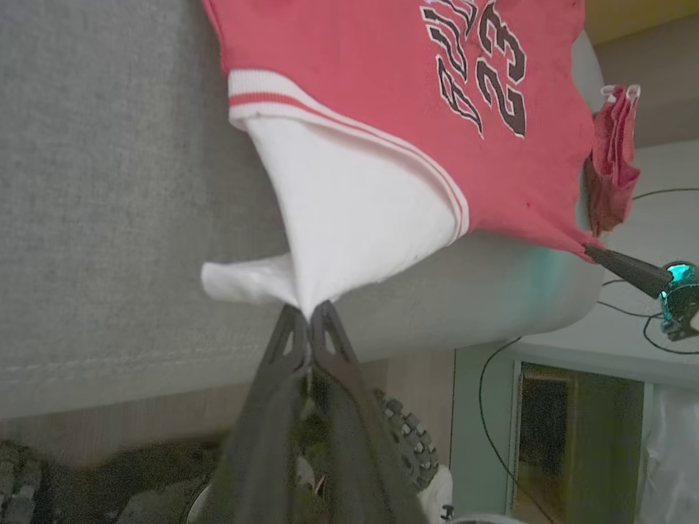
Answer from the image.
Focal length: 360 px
The spot at (406, 86) sits 221 mm from the camera.
In terms of distance to the camera, between the spot at (513, 196) and the spot at (342, 59) the larger belongs to the spot at (513, 196).
Relative to the camera, the spot at (145, 43) sits at a depth of 113 mm.
Along the camera's viewing axis, the spot at (3, 22) is 87 mm out.
The z-distance from the camera to the spot at (337, 44) is 176 mm.
The estimated depth of the spot at (107, 164) from the camera is 113 mm.
The real-world distance between the spot at (145, 43) and the spot at (337, 44) is approximately 96 mm.
